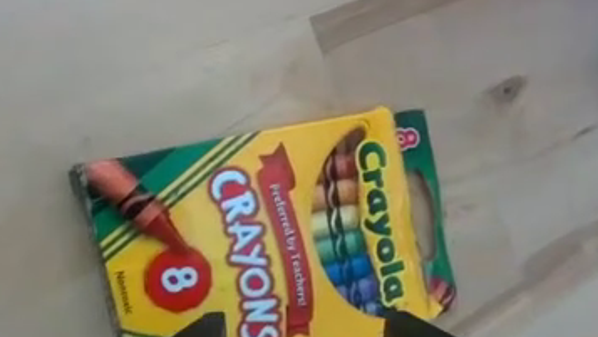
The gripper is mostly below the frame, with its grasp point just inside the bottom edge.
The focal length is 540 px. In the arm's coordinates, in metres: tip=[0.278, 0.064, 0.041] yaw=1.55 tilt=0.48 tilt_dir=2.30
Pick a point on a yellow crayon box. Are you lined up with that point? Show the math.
Yellow crayon box: at (265, 248)
Spot straight below the gripper: (241, 300)
Error right in the image ≈ 0.008 m
Error up in the image ≈ 0.014 m
Image right, in the arm's axes = (cos(yaw), sin(yaw)) = (cos(1.55), sin(1.55)) = (0.021, 1.000)
Image up, in the arm's axes = (-sin(yaw), cos(yaw)) = (-1.000, 0.021)
Move = error right * image right + error up * image up = 0.008 * (0.021, 1.000) + 0.014 * (-1.000, 0.021) = (-0.014, 0.008) m
New position = tip + move = (0.278, 0.064) + (-0.014, 0.008) = (0.264, 0.072) m
Length of the move = sqrt((-0.014)^2 + 0.008^2) = 0.016 m
Lined up (within 0.02 m)? 0.016 < 0.02, so yes
